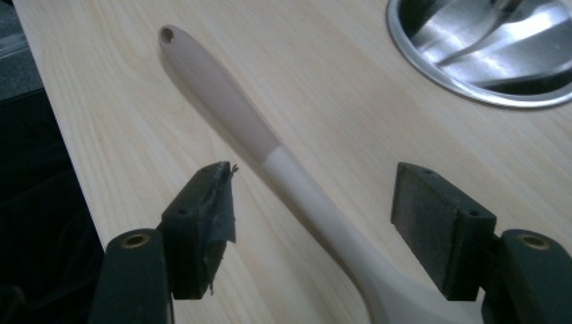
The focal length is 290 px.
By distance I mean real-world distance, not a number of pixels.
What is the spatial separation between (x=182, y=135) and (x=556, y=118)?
0.228 meters

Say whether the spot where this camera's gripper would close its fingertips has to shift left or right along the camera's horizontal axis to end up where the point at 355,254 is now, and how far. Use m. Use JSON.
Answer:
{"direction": "right", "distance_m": 0.025}

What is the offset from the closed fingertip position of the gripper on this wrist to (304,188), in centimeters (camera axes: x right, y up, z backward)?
(0.1, -0.8, -4.4)

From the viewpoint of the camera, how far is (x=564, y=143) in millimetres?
173

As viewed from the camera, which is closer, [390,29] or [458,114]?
[458,114]

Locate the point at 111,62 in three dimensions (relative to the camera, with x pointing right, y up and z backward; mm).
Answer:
(-116, 66, -194)

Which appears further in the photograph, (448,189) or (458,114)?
(458,114)

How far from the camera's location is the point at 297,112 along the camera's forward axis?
0.587 feet

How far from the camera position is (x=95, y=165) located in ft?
0.530

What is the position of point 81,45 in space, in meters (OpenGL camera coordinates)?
(-0.141, 0.080, -0.201)

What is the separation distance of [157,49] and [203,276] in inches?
7.11

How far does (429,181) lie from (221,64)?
15.6cm

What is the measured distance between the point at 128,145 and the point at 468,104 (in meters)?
0.208

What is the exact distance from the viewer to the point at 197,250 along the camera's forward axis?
6.7cm

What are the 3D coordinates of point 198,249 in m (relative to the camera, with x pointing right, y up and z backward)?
(-0.020, -0.020, -0.067)

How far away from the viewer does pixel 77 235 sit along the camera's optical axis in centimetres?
21.3

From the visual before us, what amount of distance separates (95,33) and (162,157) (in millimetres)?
118

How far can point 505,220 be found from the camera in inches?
5.97

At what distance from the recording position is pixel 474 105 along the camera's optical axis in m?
0.184

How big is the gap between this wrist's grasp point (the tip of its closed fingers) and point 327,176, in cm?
5.0

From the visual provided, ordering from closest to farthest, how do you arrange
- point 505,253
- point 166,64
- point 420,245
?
point 505,253
point 420,245
point 166,64

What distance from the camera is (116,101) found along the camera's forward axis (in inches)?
7.10

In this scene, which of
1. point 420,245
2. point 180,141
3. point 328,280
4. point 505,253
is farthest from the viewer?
point 180,141

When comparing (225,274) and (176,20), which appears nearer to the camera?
(225,274)

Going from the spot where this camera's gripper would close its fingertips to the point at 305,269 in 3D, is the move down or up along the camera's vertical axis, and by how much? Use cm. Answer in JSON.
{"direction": "down", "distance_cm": 4.5}

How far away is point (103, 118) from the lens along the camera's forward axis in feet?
0.574

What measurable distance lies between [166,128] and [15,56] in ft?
3.975
